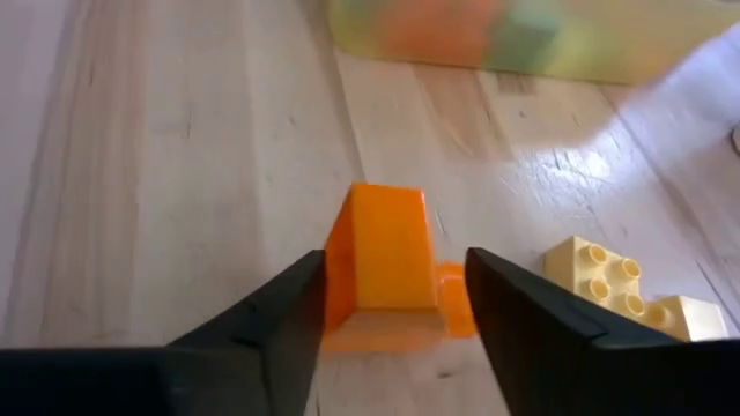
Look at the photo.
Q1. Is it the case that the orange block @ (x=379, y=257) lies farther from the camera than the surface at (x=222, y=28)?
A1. Nope

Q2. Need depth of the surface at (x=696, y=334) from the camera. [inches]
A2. It's 5.4 in away.

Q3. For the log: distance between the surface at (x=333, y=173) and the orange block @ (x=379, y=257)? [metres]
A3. 0.087 m or so.

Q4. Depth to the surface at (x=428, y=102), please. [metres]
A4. Roughly 0.204 m.

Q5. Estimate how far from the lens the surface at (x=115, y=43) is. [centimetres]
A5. The depth is 16.8 cm.

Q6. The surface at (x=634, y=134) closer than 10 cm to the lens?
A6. Nope

